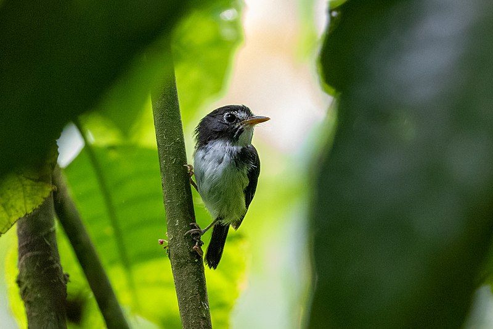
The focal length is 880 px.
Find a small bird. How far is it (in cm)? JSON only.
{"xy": [225, 171], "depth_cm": 50.6}
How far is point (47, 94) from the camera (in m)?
0.185
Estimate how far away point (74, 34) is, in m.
0.186
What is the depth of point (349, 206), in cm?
20.5
